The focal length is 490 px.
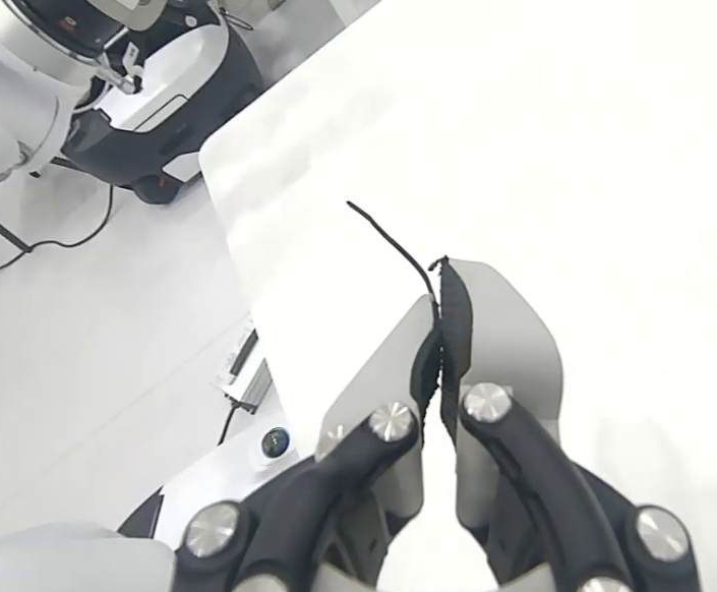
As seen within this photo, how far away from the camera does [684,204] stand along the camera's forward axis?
0.275m

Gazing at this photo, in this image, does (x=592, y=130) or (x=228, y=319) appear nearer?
(x=592, y=130)

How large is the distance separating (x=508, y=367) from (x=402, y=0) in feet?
1.853

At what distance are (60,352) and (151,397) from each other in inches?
24.32

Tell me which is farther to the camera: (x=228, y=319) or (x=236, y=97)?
(x=236, y=97)

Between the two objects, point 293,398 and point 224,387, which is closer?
point 293,398

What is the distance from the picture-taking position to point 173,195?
1.961m

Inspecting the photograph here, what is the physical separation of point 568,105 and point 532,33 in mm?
103

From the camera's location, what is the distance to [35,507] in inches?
67.60

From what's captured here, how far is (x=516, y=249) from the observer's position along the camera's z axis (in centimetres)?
33.1

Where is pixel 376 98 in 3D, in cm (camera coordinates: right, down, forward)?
(2.7, -20.5, 48.2)

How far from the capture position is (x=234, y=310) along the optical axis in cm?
154.9

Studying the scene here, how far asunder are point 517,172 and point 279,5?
224.3cm

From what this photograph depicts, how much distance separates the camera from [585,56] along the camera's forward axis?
1.201 feet

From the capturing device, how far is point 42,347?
208.9cm

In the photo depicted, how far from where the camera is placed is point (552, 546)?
0.061 m

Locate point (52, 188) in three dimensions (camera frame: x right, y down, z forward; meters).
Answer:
(-1.482, -0.537, 2.639)

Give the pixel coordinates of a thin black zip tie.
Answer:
(393,242)
